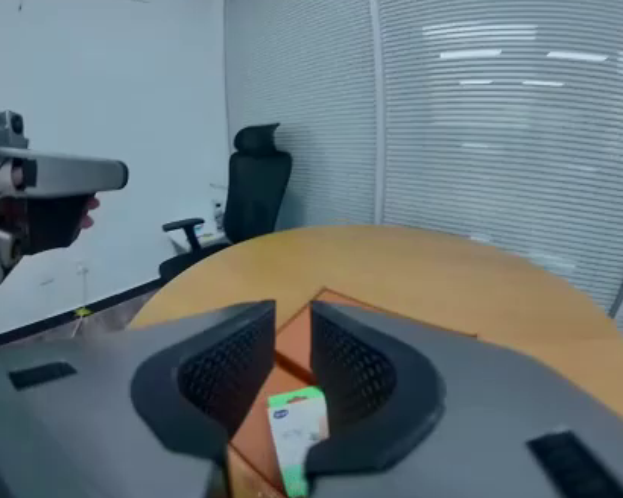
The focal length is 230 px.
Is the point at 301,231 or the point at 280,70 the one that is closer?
the point at 301,231

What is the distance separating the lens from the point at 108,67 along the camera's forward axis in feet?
2.722

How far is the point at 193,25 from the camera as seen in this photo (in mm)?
1054

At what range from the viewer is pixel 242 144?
3.815 feet

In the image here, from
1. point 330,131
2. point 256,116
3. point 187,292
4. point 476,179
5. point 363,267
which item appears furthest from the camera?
point 256,116

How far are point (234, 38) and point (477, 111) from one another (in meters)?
1.523

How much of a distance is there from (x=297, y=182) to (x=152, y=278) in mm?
1348

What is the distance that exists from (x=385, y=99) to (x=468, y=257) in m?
0.670

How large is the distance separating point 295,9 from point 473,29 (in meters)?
0.890

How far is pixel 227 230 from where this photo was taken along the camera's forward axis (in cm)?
136.8

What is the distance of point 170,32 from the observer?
0.979 metres

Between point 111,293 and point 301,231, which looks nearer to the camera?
point 301,231

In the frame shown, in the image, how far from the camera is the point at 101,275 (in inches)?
50.39

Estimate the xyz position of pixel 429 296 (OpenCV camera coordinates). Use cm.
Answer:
(25.4, 11.1, 48.3)

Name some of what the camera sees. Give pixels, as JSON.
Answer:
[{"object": "package", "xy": [297, 431]}]

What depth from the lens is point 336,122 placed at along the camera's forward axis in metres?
0.955

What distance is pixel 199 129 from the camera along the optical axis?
4.764 feet

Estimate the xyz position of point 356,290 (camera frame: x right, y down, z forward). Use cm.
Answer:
(9.8, 9.4, 51.4)
